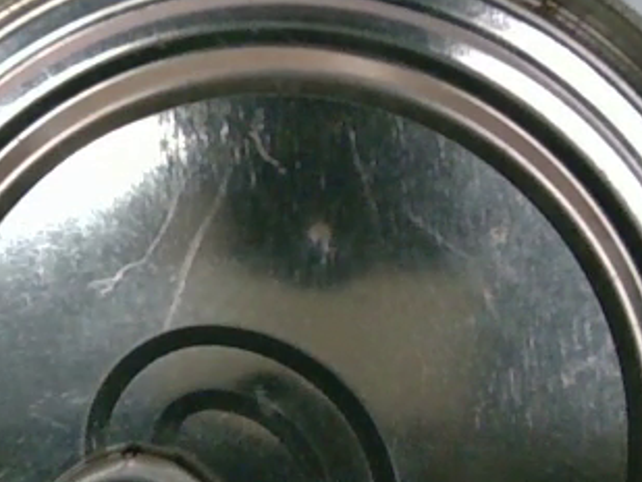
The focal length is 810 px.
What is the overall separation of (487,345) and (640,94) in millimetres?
24

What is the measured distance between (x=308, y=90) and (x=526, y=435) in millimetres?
35

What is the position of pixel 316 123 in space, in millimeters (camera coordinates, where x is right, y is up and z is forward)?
(0, 10, 70)

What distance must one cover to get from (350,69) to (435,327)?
0.023 meters

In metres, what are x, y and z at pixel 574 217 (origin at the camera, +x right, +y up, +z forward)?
(0.021, 0.002, 0.068)

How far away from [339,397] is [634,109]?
34 millimetres

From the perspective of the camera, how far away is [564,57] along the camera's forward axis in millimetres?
67

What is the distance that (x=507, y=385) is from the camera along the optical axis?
0.070 metres

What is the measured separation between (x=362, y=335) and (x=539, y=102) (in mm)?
24

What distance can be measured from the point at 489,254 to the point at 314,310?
0.051ft

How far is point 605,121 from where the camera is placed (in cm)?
6.7

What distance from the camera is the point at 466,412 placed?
70 millimetres

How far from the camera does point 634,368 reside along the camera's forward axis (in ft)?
0.226

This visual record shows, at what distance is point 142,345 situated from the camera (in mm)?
70

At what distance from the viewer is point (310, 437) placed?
70mm

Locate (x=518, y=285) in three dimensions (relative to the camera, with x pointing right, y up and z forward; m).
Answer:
(0.016, -0.004, 0.069)

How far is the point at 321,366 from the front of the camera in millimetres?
70

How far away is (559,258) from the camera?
0.226 ft
